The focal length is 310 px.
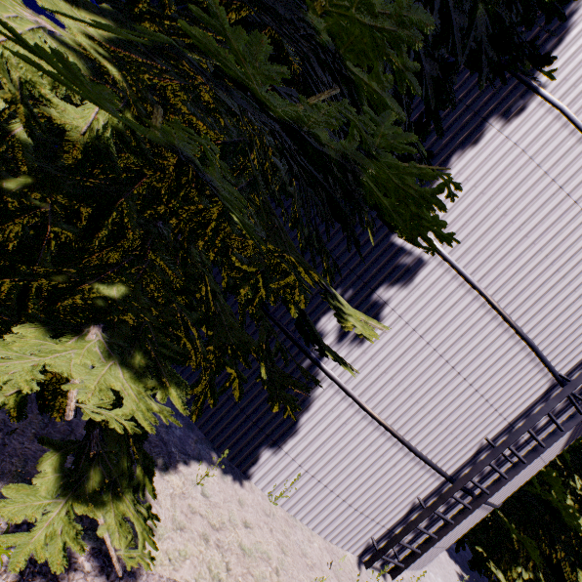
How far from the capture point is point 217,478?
5803 mm

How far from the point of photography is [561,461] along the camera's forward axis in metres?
10.7

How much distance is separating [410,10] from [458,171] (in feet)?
14.1

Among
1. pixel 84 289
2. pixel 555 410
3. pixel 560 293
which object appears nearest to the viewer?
pixel 84 289

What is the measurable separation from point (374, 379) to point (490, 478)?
4195 mm

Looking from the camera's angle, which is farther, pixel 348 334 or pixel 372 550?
pixel 372 550

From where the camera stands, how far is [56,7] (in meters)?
2.78

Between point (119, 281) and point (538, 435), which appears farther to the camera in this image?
point (538, 435)

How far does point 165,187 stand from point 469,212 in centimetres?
517

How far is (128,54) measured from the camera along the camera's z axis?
3.28 meters

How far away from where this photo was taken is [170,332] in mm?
3865

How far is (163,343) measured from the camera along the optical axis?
3.60 m

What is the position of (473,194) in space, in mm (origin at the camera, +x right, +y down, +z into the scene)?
(3295, -1732, 5654)

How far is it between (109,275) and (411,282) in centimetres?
489

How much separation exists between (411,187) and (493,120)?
4.14m

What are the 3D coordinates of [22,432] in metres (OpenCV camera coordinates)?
(-3.46, 1.83, 4.03)

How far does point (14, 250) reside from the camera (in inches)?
124

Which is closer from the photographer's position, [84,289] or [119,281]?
[84,289]

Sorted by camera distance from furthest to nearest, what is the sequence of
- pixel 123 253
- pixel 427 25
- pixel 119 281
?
pixel 123 253
pixel 119 281
pixel 427 25

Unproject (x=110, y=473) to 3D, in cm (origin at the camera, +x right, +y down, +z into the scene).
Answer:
(-202, 205, 348)

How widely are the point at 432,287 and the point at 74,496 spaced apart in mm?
5910

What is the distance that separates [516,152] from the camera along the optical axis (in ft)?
18.2

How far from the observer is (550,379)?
631 cm
